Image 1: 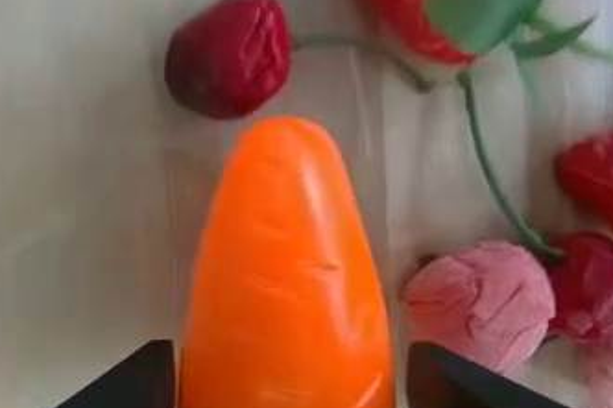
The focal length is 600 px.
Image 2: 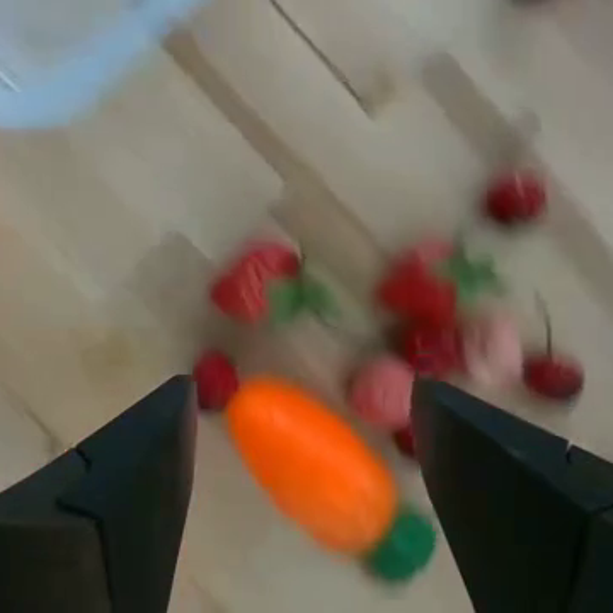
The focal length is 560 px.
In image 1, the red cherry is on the right.
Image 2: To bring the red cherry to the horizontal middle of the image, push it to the left.
